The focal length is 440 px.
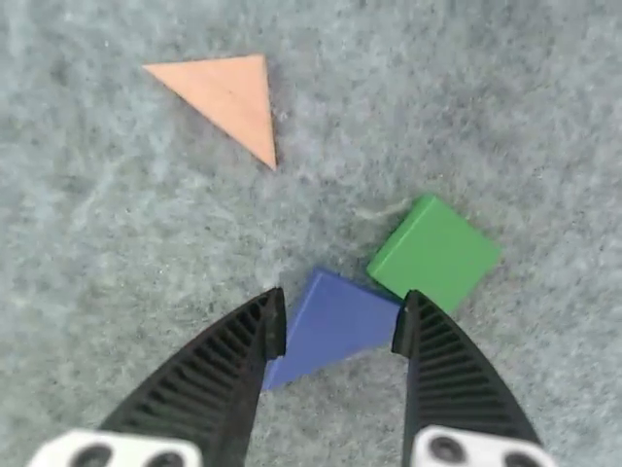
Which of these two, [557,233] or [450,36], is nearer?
[450,36]

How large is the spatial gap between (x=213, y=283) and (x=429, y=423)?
0.302 feet

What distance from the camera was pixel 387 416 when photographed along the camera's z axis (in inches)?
7.02

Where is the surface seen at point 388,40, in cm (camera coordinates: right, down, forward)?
(2.2, -6.4, 14.5)

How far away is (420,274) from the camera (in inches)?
6.12

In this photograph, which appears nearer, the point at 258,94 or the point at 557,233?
the point at 258,94

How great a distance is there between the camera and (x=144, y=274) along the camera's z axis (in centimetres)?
14.6

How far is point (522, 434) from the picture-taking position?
0.259 feet

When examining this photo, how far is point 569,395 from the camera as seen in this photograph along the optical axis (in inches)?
7.70

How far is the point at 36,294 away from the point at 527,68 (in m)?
0.184

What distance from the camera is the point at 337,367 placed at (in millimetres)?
169

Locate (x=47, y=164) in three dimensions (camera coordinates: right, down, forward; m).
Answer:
(-0.082, -0.021, 0.133)

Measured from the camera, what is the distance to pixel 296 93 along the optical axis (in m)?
0.143

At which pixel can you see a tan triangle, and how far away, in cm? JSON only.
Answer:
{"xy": [229, 96], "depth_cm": 13.2}

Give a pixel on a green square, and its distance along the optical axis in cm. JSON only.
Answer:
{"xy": [434, 252], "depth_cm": 15.5}

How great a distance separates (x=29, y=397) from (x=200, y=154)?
99 mm

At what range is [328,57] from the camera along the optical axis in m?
0.142

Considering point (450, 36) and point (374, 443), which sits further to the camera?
point (374, 443)

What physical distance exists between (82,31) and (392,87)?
0.096 metres
